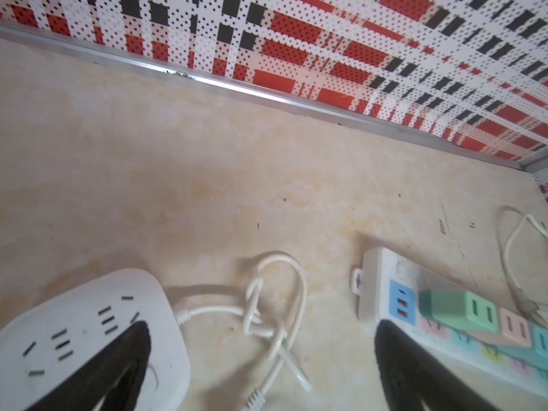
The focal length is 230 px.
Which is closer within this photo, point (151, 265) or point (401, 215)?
point (151, 265)

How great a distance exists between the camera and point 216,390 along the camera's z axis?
0.599ft

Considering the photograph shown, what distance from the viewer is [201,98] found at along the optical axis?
0.282 meters

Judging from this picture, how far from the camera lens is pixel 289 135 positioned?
31.8cm

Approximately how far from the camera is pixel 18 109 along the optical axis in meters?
0.196

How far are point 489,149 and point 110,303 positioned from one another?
75.9cm

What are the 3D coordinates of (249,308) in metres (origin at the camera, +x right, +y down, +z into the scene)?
(-0.022, 0.082, 0.197)

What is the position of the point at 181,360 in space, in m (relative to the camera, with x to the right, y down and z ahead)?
(-0.064, 0.099, 0.156)

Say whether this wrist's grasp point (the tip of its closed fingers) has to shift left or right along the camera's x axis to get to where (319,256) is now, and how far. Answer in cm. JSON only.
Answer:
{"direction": "right", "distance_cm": 5.6}

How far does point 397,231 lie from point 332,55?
0.835 feet

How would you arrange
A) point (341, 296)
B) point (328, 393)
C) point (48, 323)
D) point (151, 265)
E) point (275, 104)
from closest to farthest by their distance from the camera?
point (48, 323), point (151, 265), point (328, 393), point (341, 296), point (275, 104)

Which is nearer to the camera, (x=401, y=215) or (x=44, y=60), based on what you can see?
(x=44, y=60)

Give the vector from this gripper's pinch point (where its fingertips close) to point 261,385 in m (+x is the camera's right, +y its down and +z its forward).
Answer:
(-0.005, 0.089, 0.096)

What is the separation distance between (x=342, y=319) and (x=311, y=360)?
0.168 ft

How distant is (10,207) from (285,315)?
24.7 cm

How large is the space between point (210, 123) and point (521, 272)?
1.772 feet

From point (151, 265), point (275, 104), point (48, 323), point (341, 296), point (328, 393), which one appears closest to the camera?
point (48, 323)

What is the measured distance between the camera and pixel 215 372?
0.187 meters

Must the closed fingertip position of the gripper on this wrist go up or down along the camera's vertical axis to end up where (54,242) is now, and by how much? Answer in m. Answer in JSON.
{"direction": "up", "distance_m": 0.022}

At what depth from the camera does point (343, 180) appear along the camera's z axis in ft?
1.066

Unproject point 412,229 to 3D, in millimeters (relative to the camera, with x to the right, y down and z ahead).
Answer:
(197, 31, 343)

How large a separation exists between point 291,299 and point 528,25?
467 mm

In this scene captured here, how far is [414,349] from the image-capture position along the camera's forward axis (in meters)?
0.078

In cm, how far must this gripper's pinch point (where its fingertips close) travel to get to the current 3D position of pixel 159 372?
10.2

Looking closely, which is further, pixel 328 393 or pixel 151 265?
pixel 328 393

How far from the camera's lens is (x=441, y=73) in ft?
1.290

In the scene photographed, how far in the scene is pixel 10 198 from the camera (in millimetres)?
172
